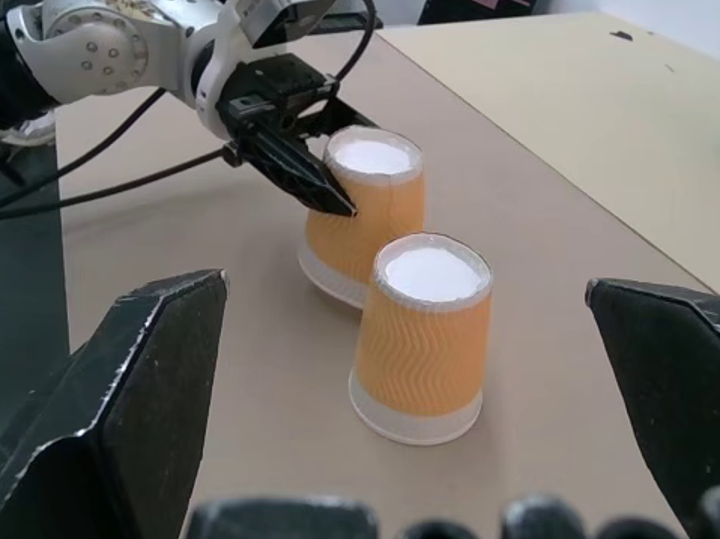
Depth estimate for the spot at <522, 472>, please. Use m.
about 0.277 metres
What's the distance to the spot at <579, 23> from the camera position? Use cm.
about 84.0 centimetres
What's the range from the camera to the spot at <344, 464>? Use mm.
about 277 millimetres
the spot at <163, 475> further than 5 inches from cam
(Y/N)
N
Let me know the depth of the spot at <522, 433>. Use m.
about 0.295 metres
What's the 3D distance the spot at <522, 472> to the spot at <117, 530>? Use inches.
about 9.7 inches
